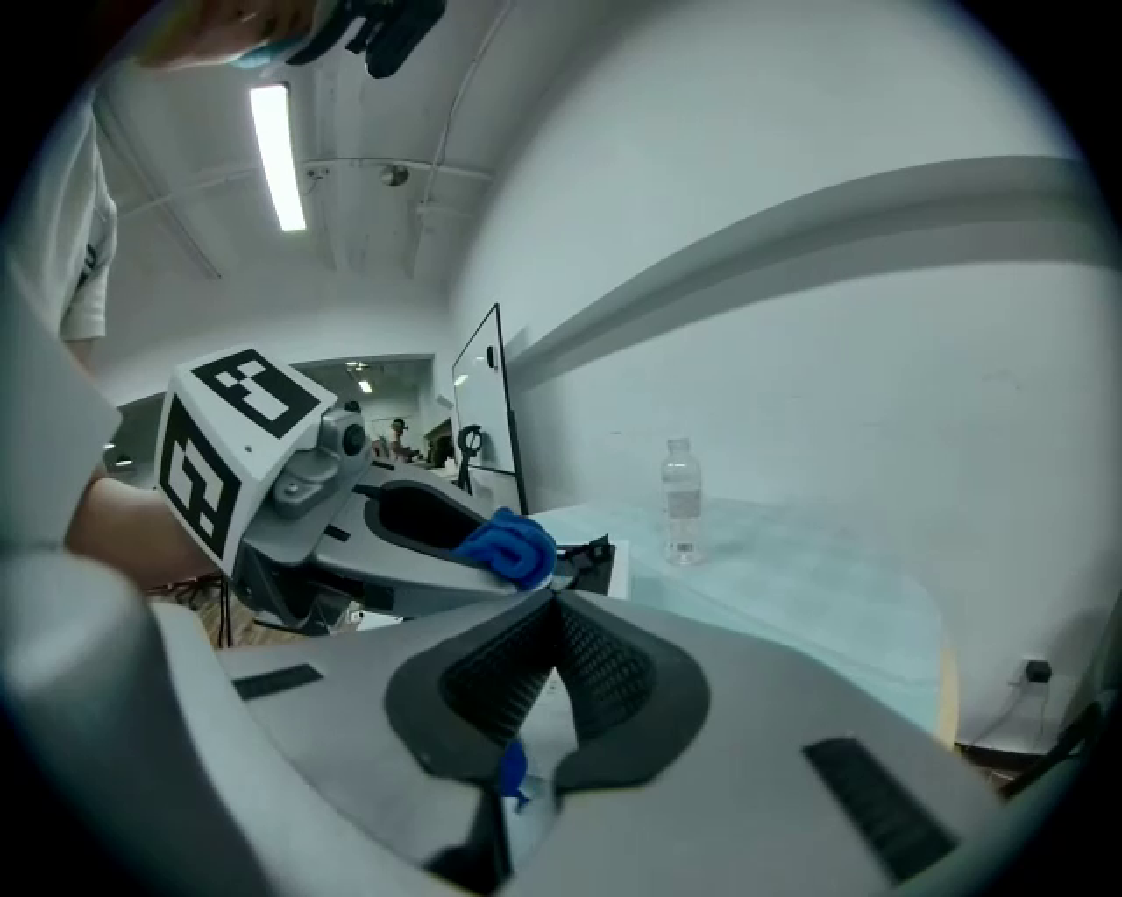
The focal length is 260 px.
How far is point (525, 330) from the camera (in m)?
1.369
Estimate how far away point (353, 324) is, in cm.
231.1
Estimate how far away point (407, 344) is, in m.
2.658
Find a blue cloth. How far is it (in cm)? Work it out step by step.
Location: (512, 543)
Edge pixels: (497, 573), (525, 519)
Size in pixels = √((525 − 497)² + (573 − 519)²) = 61 px
Real size ≈ 3.1 cm
Depth = focal length × real size ÷ size in pixels = 260 × 3.1 ÷ 61 = 13.2 cm
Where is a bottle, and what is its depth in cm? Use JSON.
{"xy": [679, 468], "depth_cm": 43.7}
